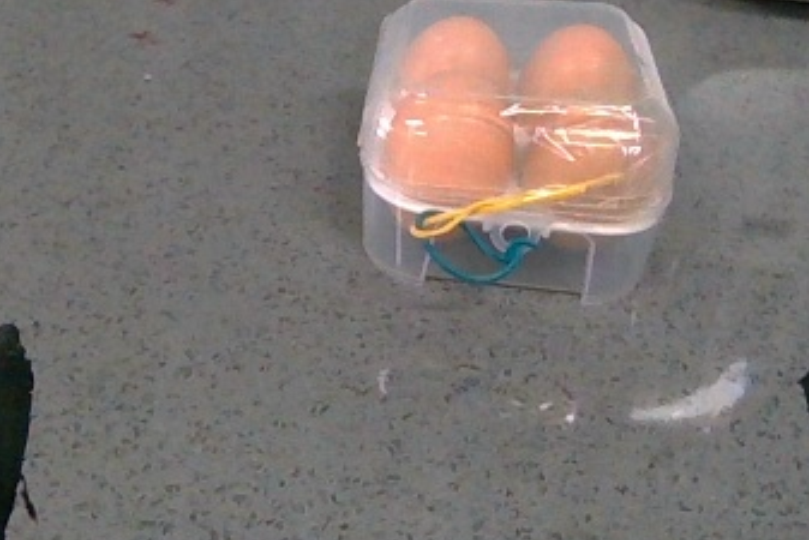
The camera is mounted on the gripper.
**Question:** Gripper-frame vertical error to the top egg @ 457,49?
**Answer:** Down 6.5 cm.

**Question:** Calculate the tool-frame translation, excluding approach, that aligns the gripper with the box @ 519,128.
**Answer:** Right 4.9 cm, then down 7.2 cm.

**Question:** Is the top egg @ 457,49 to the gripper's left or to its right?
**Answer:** Right.

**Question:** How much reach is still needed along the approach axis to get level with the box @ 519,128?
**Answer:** 18.7 cm.

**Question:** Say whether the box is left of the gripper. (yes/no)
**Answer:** No.

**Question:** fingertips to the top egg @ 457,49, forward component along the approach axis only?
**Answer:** 23.3 cm.

